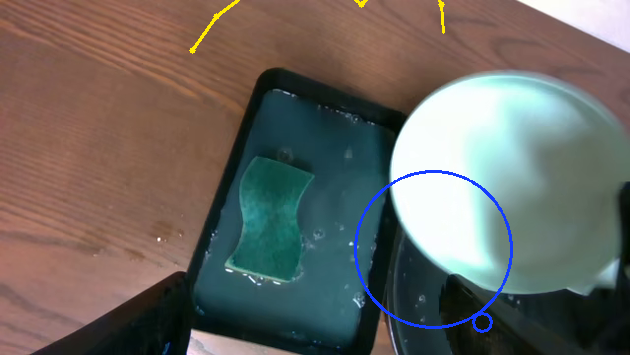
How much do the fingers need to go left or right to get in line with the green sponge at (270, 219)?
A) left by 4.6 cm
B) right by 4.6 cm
A
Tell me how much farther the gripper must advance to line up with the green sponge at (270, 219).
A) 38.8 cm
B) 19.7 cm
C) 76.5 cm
B
